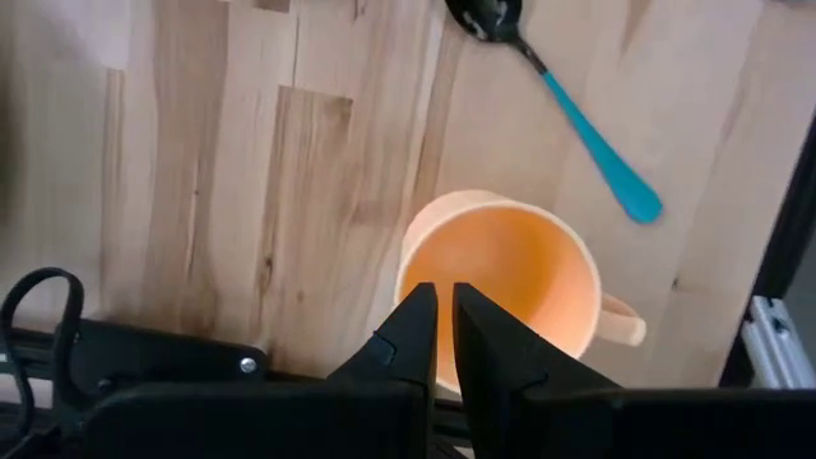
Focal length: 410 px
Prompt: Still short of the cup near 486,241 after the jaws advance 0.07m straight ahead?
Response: Yes.

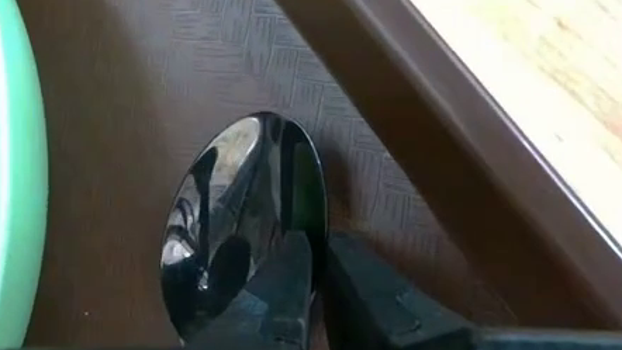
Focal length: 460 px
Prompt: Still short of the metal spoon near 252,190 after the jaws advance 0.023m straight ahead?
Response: No.

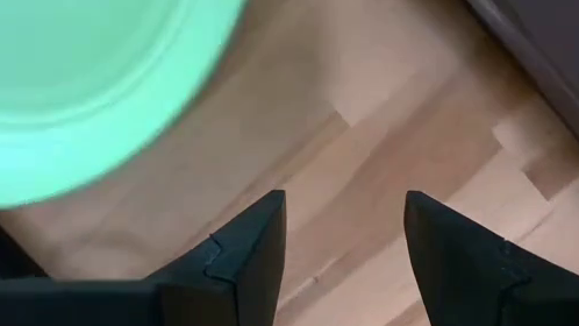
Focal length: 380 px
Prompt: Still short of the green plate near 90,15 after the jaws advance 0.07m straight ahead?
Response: Yes.

